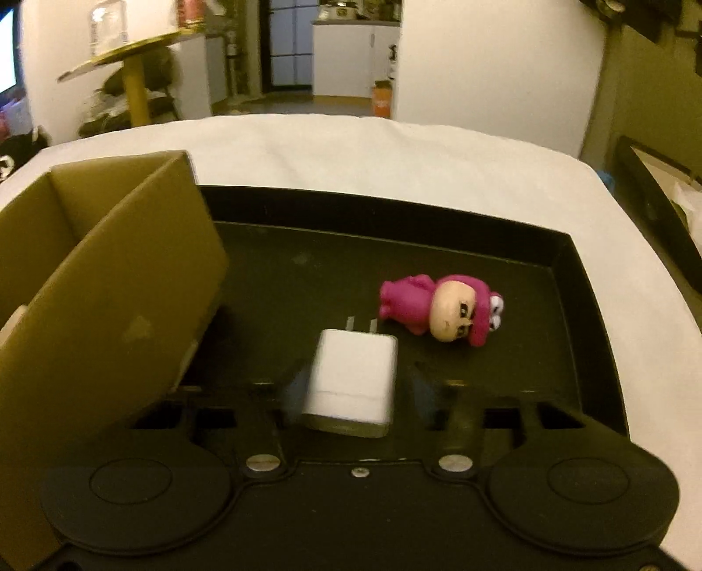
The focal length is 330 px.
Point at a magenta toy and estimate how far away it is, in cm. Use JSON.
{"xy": [459, 306], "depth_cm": 14.8}
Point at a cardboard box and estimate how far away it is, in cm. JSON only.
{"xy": [113, 256], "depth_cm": 8.6}
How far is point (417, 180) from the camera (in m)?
0.319
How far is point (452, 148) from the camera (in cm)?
40.1
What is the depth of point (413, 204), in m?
0.205
